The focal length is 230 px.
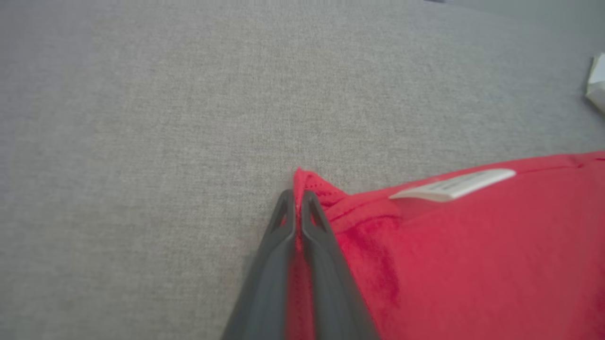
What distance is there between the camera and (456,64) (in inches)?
6.32

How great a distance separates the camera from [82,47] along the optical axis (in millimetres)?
134

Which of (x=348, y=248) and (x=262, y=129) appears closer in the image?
(x=348, y=248)

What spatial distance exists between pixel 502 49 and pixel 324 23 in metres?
0.147

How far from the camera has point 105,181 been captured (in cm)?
10.0

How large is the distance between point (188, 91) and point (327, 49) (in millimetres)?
90

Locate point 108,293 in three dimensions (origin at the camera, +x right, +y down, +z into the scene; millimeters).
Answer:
(-70, 48, 82)

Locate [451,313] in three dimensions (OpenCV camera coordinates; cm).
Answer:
(5.4, 5.4, 8.1)

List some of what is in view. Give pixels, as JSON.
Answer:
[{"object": "small white tag", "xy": [453, 185]}]

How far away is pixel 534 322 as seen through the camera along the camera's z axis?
83 millimetres

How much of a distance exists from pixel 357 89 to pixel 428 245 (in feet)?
0.298

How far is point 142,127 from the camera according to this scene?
11.3cm

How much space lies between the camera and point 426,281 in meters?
0.085

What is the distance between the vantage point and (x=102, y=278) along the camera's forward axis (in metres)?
0.084

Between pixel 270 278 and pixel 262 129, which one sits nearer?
pixel 270 278

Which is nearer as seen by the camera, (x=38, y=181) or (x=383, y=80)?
(x=38, y=181)

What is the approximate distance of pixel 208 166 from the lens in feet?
0.351
